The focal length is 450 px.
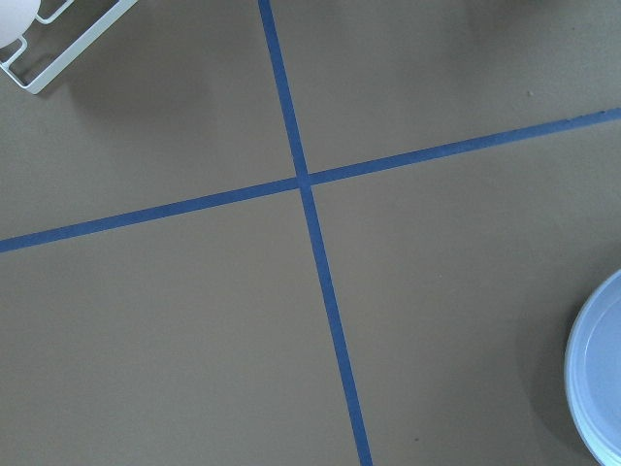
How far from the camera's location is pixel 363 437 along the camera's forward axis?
1.217 ft

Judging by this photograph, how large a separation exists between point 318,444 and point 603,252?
289 millimetres

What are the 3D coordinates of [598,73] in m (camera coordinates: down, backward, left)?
(-0.141, -0.389, -0.249)

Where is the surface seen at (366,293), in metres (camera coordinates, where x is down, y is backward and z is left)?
(0.048, -0.376, -0.046)

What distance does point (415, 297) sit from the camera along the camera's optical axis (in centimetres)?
37.7

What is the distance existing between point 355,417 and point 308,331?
0.081 metres

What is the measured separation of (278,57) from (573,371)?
35.8cm

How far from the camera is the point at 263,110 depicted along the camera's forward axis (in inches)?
14.97

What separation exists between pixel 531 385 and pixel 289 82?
32.6 cm

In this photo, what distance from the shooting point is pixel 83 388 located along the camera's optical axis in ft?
1.203

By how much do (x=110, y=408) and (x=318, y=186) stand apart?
0.249m

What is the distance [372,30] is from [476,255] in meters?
0.211

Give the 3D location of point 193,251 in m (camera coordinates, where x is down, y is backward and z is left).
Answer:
(0.013, -0.374, 0.097)

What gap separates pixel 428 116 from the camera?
0.384 meters

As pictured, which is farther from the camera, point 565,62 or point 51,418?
point 565,62

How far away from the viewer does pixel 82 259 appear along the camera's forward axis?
1.217ft

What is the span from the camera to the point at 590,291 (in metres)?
0.382

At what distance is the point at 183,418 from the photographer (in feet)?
1.206

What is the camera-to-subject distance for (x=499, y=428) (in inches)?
14.76
